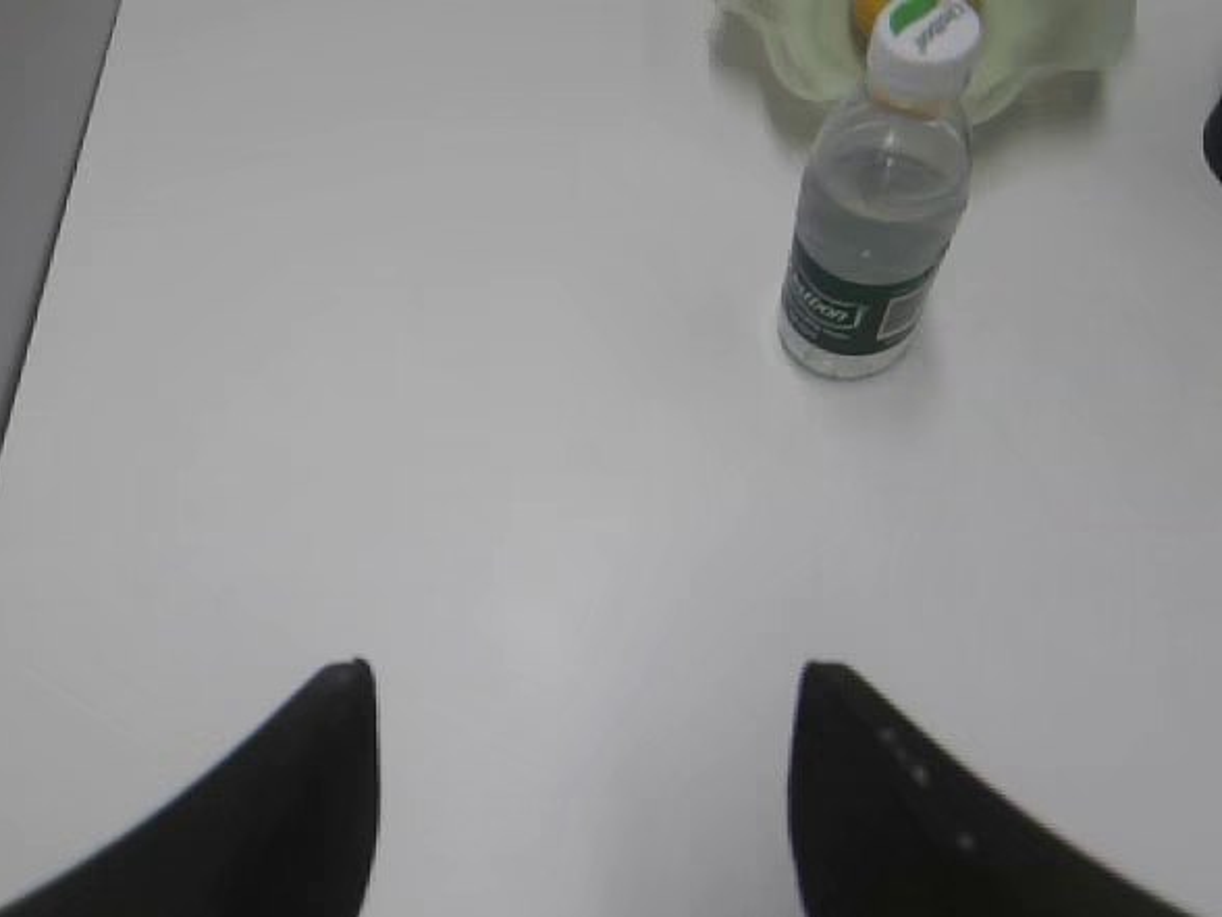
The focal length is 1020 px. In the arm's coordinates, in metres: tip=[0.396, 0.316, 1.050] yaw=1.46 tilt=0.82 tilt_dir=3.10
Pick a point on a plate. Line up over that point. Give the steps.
Plate: at (774, 36)
Going straight down, the gripper lands at: (618, 902)
Error right in the picture ~ 0.079 m
Error up in the picture ~ 0.375 m
Picture right, in the arm's axes = (cos(yaw), sin(yaw)) = (cos(1.46), sin(1.46)) = (0.111, 0.994)
Picture up, in the arm's axes = (-sin(yaw), cos(yaw)) = (-0.994, 0.111)
Move = error right * picture right + error up * picture up = 0.079 * (0.111, 0.994) + 0.375 * (-0.994, 0.111) = (-0.364, 0.120) m
Target = tip + move = (0.396, 0.316) + (-0.364, 0.120) = (0.032, 0.436) m
Length of the move = sqrt((-0.364)**2 + 0.120**2) = 0.383 m
Lined up before the move (within 0.02 m)? 0.383 >= 0.02, so no
